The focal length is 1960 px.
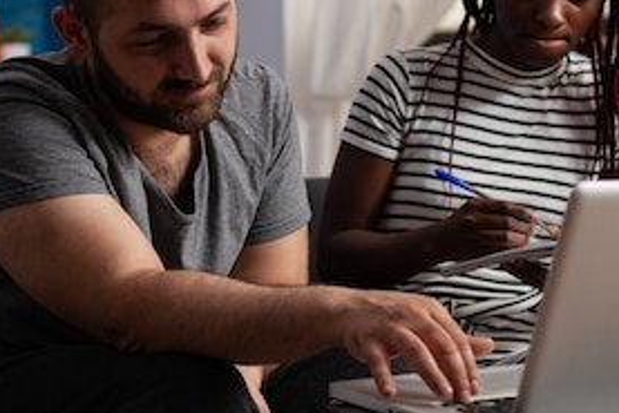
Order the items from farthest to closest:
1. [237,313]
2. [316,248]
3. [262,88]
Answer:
1. [316,248]
2. [262,88]
3. [237,313]

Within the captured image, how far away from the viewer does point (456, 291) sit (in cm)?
244

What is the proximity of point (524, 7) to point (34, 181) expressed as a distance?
792 mm

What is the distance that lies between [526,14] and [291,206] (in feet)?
1.39

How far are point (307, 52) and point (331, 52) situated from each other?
0.62ft

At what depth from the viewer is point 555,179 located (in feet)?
8.27

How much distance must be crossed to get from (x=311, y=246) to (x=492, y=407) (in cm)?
114

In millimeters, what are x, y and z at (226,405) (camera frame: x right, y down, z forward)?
(-77, 186, 1841)

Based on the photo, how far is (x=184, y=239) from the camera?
2.06 meters

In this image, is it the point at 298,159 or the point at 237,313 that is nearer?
the point at 237,313

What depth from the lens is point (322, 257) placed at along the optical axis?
2.49 metres

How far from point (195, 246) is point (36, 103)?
0.23 meters

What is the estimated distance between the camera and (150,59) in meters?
1.96

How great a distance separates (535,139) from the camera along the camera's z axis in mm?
2529

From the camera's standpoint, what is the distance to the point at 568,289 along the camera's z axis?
1.53 metres

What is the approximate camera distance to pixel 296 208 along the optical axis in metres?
2.24

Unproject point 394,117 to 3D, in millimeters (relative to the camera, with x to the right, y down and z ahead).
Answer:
(108, -113, 2496)

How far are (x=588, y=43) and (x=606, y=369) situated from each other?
1060 mm

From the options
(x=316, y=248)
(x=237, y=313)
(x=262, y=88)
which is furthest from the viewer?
(x=316, y=248)

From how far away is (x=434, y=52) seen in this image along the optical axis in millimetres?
2569

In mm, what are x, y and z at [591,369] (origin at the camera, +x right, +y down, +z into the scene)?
(225, 130, 1581)

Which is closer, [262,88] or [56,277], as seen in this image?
[56,277]

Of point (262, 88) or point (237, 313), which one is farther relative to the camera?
point (262, 88)
